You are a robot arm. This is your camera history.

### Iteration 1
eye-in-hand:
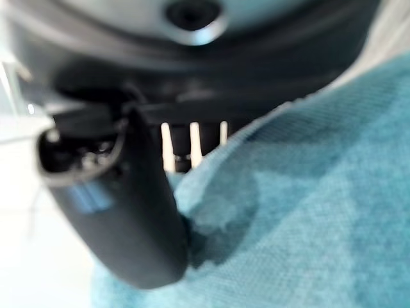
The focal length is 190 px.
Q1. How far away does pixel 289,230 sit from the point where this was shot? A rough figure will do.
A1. 8 centimetres

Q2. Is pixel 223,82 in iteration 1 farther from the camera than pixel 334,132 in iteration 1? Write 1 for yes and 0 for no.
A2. 0

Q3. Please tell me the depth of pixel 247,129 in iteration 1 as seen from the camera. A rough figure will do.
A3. 9 centimetres


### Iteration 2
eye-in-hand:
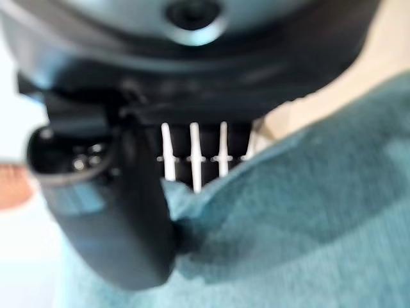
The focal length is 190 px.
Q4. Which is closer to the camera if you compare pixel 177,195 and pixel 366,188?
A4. Pixel 366,188

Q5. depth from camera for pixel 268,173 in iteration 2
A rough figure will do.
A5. 9 centimetres

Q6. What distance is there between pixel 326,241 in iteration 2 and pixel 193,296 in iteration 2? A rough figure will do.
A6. 6 centimetres

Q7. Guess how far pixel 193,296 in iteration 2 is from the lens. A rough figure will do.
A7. 9 centimetres

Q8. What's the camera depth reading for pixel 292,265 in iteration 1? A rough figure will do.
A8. 8 centimetres

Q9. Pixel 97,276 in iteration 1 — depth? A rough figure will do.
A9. 13 centimetres

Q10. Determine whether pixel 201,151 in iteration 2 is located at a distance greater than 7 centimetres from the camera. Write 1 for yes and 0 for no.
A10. 1

